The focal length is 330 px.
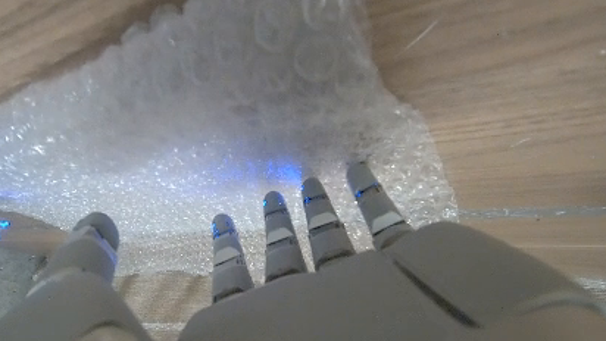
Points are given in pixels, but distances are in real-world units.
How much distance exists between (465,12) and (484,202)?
16.5 cm

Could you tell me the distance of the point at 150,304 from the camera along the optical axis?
2.042 feet

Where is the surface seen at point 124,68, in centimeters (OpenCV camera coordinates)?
(-6.5, -3.4, 11.2)

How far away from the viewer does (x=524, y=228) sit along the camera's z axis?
286 mm

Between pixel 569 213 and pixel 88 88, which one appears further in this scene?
pixel 569 213

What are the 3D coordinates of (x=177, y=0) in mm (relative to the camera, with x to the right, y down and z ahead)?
(-38, -47, 96)

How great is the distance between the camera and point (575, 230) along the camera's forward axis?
0.925 feet

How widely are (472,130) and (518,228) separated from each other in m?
0.166

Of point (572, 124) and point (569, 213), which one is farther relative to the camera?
point (569, 213)

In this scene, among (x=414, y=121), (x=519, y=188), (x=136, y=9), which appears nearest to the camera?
(x=136, y=9)

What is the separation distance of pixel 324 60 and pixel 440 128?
0.074 metres

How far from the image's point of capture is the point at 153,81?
116 millimetres

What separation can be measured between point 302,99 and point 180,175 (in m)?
0.087

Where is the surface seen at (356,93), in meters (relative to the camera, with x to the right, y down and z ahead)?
(0.018, -0.025, 0.122)

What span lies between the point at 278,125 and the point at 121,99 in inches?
2.55

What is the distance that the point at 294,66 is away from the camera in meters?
0.110

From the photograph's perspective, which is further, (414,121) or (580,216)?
(580,216)

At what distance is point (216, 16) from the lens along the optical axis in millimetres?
96

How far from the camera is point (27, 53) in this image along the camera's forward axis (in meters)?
0.114

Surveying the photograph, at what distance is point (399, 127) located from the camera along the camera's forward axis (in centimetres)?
14.4

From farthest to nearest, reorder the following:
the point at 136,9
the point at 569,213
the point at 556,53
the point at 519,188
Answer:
the point at 569,213 > the point at 519,188 > the point at 556,53 > the point at 136,9

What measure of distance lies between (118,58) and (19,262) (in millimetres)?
924

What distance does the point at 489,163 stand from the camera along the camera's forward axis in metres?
0.191
